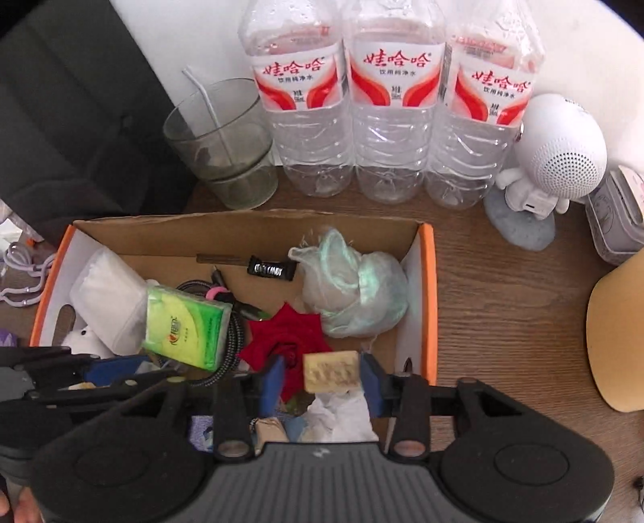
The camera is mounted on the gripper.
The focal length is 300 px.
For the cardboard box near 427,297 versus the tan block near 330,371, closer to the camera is the tan block.
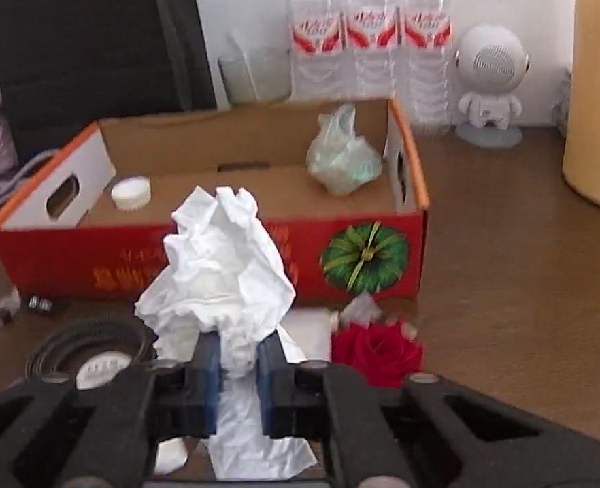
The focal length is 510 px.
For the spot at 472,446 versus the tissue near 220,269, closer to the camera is the spot at 472,446.
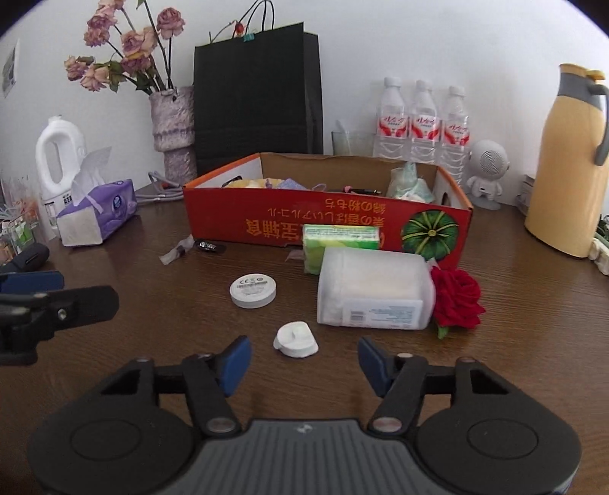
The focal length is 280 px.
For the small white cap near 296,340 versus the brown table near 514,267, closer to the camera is the small white cap.
